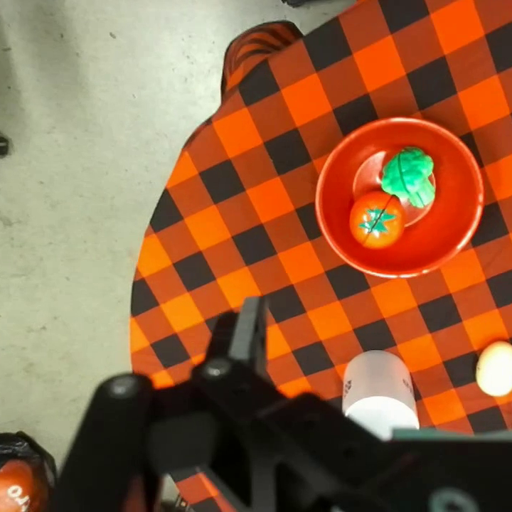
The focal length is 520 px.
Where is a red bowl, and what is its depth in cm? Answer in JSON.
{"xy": [433, 240], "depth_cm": 56.1}
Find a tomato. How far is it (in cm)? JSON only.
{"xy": [376, 214], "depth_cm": 56.1}
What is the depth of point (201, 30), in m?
1.317
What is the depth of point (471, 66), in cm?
52.9
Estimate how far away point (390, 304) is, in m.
0.630
